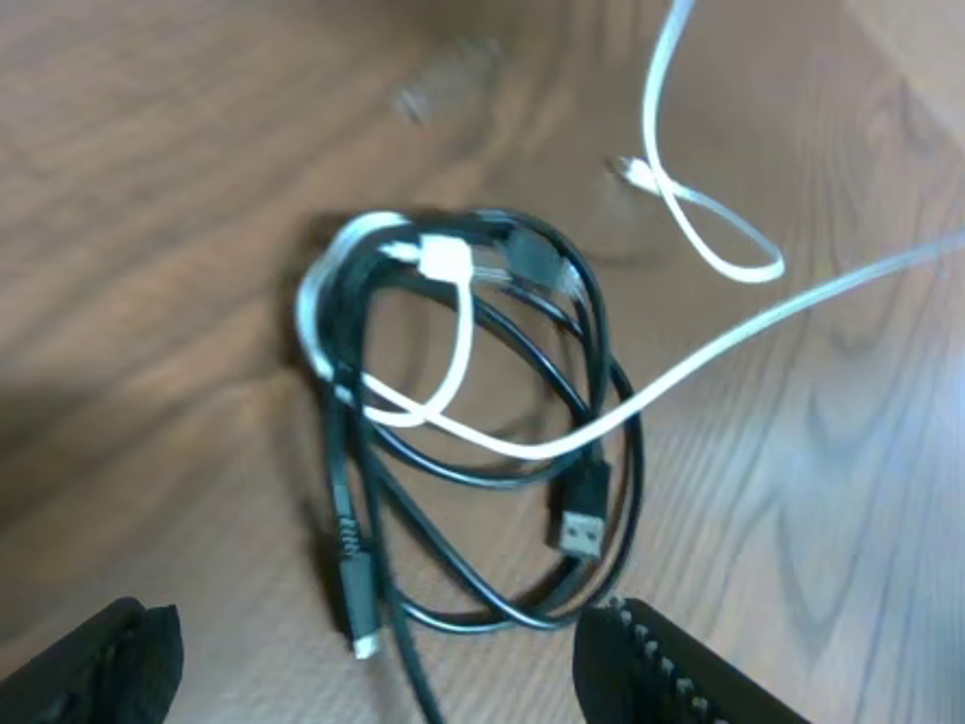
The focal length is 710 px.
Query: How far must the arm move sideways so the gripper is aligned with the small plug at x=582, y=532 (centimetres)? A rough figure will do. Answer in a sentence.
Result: Relative to the jaws, the side-to-side position of the small plug at x=582, y=532 is 6 cm right.
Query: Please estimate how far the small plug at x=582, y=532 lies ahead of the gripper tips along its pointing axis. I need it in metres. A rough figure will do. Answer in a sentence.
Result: The approach depth from the fingertips to the small plug at x=582, y=532 is about 0.11 m.
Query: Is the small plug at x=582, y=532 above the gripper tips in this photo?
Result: Yes.
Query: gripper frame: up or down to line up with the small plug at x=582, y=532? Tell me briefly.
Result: Shift down.
